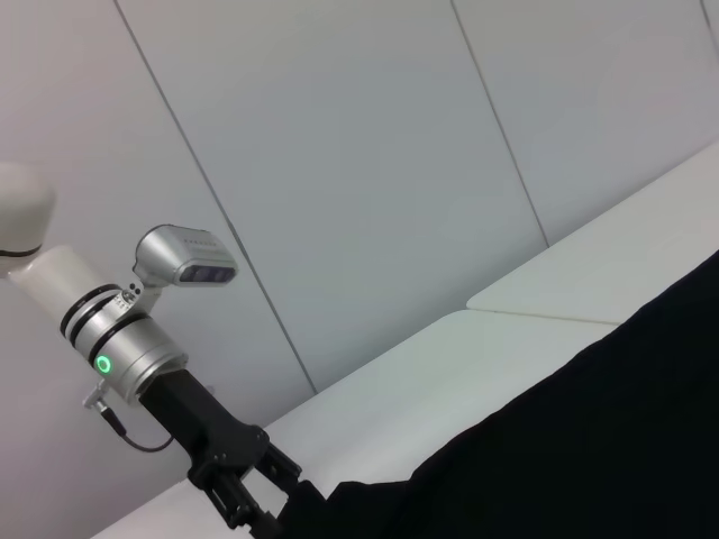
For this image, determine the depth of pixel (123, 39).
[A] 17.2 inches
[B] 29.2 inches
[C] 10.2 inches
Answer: [B]
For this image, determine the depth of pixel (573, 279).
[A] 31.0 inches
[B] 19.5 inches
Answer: [A]
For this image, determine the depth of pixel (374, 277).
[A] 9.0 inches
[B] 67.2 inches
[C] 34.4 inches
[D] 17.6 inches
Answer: [C]
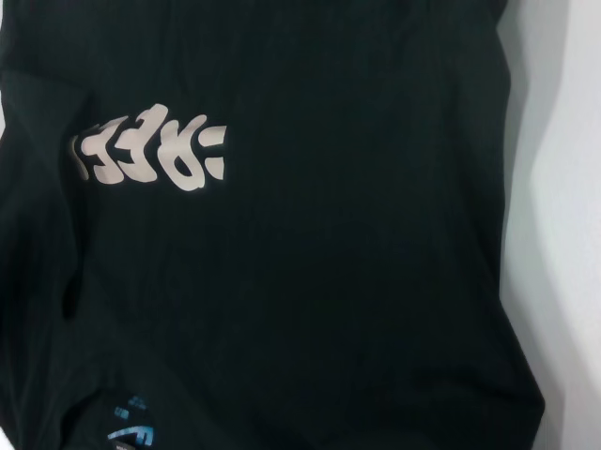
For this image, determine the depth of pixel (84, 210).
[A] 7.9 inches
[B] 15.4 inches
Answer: [B]
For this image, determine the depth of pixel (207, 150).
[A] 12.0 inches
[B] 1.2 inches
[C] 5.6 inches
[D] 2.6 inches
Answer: [A]
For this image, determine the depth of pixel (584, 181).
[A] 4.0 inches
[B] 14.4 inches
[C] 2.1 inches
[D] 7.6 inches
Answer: [D]
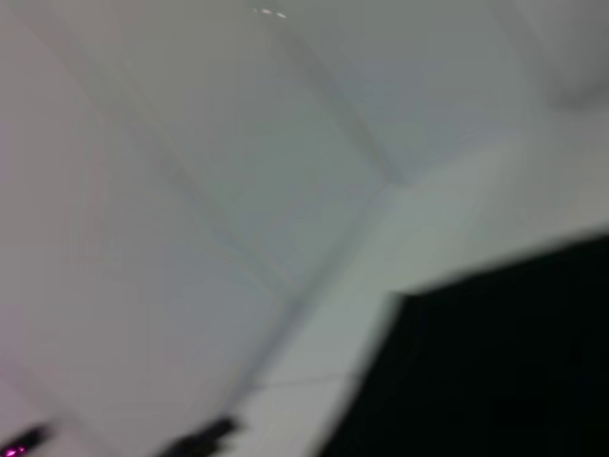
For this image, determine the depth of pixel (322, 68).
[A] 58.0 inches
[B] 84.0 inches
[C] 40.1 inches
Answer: [C]
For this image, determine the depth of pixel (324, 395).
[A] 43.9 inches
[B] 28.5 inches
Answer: [B]
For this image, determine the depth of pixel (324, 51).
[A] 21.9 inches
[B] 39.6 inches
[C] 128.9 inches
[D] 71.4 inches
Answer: [B]
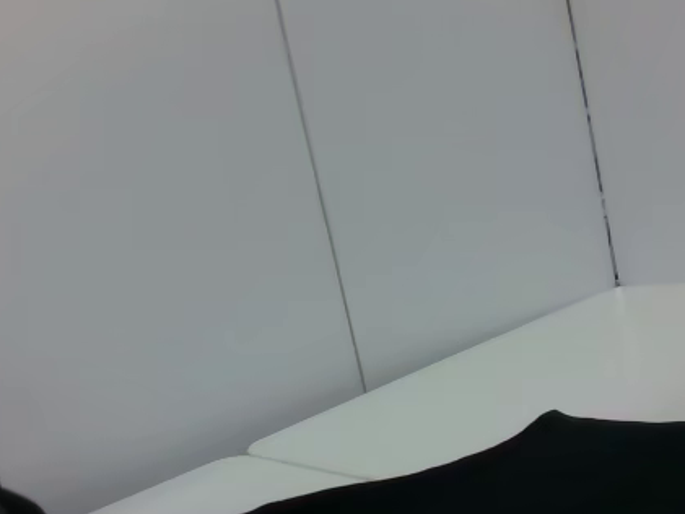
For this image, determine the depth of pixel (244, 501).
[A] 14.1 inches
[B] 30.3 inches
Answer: [B]
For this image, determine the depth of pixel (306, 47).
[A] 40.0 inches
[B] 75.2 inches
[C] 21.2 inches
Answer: [A]
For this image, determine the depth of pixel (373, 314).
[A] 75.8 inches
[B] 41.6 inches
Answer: [B]
